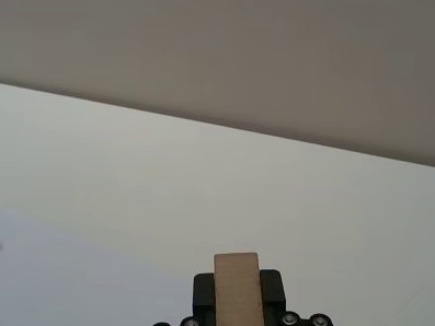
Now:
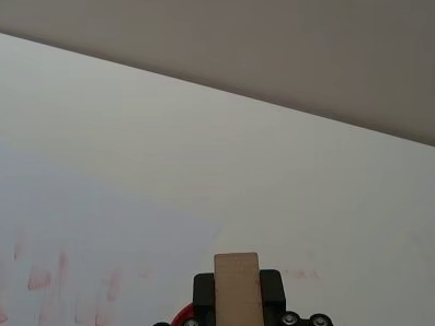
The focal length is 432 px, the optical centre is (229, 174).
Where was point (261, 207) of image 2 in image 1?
[380, 303]
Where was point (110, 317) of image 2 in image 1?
out of view
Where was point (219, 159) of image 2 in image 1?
[317, 239]
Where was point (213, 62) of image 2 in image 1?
[289, 116]
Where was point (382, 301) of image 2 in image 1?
out of view
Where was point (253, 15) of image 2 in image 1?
[338, 62]
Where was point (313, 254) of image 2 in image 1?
out of view
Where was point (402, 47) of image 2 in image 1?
out of view
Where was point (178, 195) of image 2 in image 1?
hidden
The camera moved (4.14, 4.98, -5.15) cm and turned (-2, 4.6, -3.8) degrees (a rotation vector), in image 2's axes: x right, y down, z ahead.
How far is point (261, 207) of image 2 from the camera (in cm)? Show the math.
Match in image 1: (380, 303)
Lens distortion: small
With the camera's turn undone = (380, 303) rotated by (2, -4.6, 3.8) degrees = (333, 292)
Disparity in y = 292 − 207 = 85 px
Pixels from centre = 292 − 174 = 118 px
Depth = (focal length × move down − pixels from centre × move ahead) / disparity = (432 × 4.98 − 118 × (-5.15)) / 85 = (2151.36 − (-607.7)) / 85 = 2759.06 / 85 = 32.5 cm
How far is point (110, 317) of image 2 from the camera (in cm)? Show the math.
Match in image 1: out of view, so can't triangulate
Depth by eye ≈ 25.1 cm
